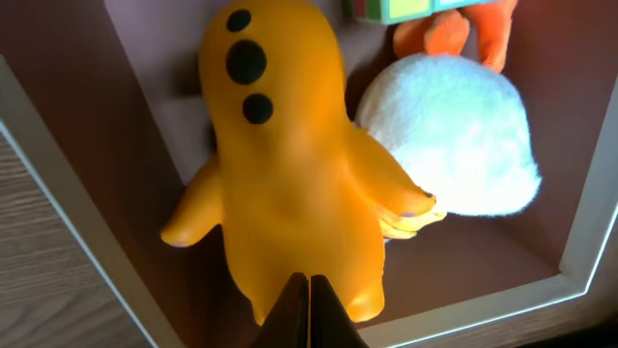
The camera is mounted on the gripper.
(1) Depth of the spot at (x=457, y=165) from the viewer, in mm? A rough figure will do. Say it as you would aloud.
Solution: one hundred twenty-two millimetres
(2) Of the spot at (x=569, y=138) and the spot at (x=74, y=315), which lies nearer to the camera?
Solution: the spot at (x=569, y=138)
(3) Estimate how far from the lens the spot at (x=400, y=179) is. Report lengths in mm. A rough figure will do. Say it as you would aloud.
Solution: one hundred twelve millimetres
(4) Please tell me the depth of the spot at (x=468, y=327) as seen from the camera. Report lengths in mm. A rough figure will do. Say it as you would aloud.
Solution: one hundred fifty millimetres
